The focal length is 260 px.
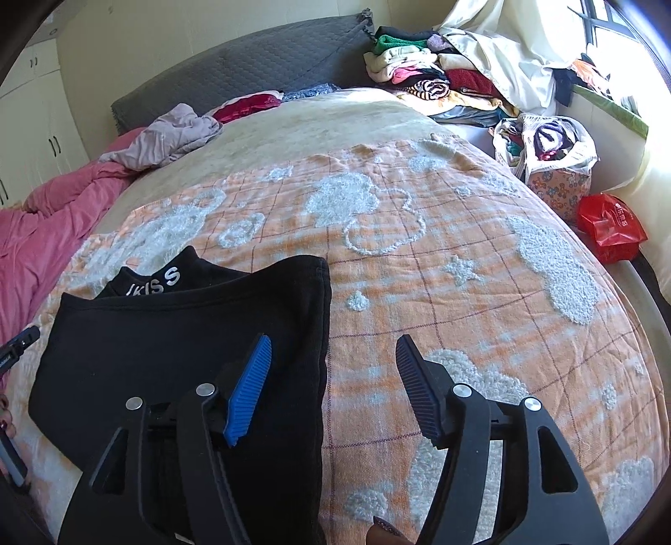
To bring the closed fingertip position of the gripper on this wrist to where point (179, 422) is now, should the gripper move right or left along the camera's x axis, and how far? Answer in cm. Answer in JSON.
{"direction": "left", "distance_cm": 4.5}

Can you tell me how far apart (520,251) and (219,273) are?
29.3cm

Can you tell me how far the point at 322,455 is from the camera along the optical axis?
0.406 feet

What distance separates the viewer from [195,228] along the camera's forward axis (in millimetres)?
343

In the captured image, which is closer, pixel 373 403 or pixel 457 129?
pixel 373 403

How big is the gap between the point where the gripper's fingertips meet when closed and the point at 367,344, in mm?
51

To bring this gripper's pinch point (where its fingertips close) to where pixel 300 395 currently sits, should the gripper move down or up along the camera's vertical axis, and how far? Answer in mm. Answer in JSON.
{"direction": "down", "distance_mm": 30}

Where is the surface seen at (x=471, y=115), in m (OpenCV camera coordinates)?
(0.739, -0.855, 1.033)

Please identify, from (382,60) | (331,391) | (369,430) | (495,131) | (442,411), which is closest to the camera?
(442,411)

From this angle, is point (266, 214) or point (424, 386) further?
point (266, 214)

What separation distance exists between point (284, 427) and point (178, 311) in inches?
6.04

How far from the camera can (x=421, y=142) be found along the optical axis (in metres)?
0.429

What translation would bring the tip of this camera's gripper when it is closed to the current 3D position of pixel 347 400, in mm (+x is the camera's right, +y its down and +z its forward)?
(8, 41, 18)

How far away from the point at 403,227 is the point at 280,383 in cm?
19.2

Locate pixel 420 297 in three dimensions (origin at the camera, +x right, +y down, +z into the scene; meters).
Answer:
(0.068, 0.017, 0.193)

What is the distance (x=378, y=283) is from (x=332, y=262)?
4.9 centimetres

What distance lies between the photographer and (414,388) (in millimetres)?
88

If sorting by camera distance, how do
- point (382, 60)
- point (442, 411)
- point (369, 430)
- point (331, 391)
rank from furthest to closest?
1. point (382, 60)
2. point (331, 391)
3. point (369, 430)
4. point (442, 411)

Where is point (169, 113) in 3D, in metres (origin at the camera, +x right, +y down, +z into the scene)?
(-0.717, -0.711, 0.791)

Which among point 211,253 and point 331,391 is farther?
point 211,253

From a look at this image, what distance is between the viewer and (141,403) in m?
0.059

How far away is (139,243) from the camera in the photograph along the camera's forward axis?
0.351m

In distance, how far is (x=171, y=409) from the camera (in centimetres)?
6.5

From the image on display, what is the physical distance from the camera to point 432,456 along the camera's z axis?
0.359 feet

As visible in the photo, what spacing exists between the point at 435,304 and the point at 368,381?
0.078 m

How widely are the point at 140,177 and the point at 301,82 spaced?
3.947 ft

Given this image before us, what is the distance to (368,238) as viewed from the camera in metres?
0.250
